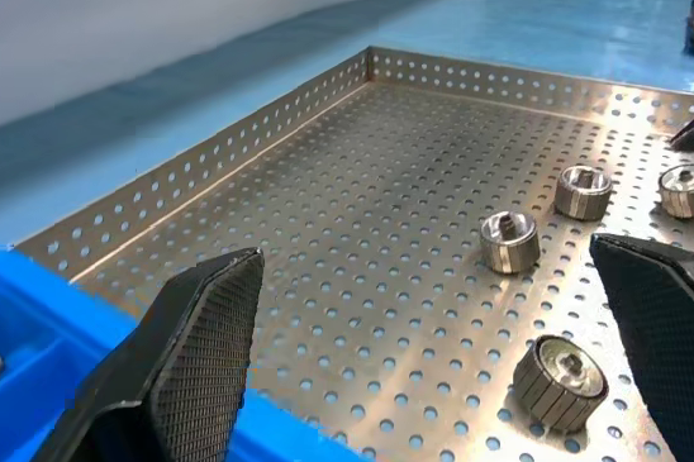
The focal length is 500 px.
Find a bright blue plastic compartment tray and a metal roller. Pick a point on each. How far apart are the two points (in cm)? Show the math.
Bright blue plastic compartment tray: pixel (51, 332), depth ≈ 23.6 cm
Metal roller: pixel (560, 382), depth ≈ 21.5 cm
Gap in the image plane ≈ 23.7 cm
Depth gap = 23.6 − 21.5 = 2.1 cm
Distance = √(gap in the image plane² + depth gap²) = √(23.7² + 2.1²) = 23.8 cm
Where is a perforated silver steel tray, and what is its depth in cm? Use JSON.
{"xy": [362, 179], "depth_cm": 40.7}
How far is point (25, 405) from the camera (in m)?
0.217
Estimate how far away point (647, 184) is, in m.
0.385
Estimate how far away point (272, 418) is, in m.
0.168
